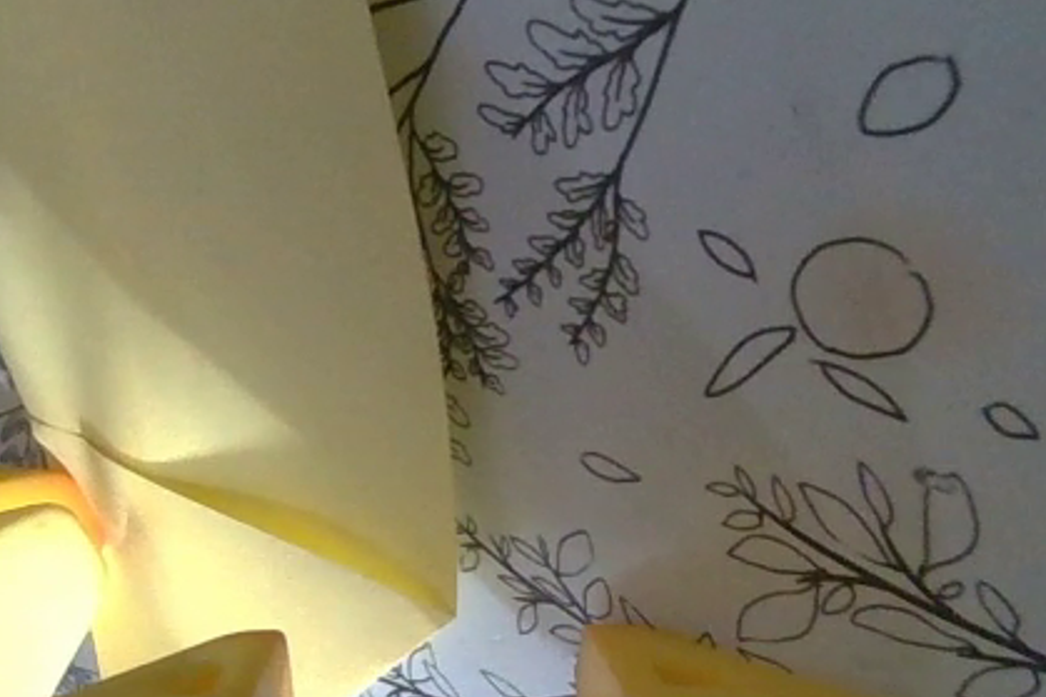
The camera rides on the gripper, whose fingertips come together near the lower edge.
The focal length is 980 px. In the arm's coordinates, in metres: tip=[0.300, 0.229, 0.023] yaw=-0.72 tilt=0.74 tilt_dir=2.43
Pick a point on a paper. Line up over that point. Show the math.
Paper: pixel (121, 81)
Spot straight below the gripper: (509, 611)
Error right in the picture ≈ -0.048 m
Error up in the picture ≈ 0.050 m
Picture right, in the arm's axes = (cos(yaw), sin(yaw)) = (cos(-0.72), sin(-0.72)) = (0.752, -0.659)
Picture up, in the arm's axes = (-sin(yaw), cos(yaw)) = (0.659, 0.752)
Move = error right × picture right + error up × picture up = -0.048 × (0.752, -0.659) + 0.050 × (0.659, 0.752) = (-0.003, 0.069) m
Goal = tip + move = (0.300, 0.229) + (-0.003, 0.069) = (0.297, 0.298) m
Distance to move = √((-0.003)² + 0.069²) = 0.069 m
Lined up already (within 0.02 m)? 0.069 ≥ 0.02, so no
